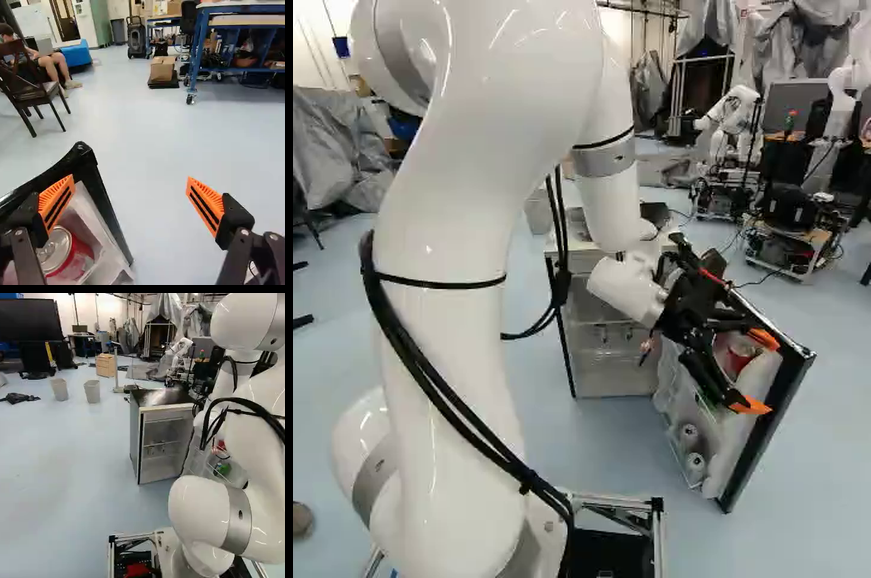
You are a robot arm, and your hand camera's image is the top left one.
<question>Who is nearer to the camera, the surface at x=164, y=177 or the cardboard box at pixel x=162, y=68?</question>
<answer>the surface at x=164, y=177</answer>
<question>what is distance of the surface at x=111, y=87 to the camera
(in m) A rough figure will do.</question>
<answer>2.6 metres</answer>
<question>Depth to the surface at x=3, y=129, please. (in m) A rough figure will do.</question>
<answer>1.7 metres</answer>
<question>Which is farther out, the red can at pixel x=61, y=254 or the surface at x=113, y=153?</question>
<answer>the surface at x=113, y=153</answer>
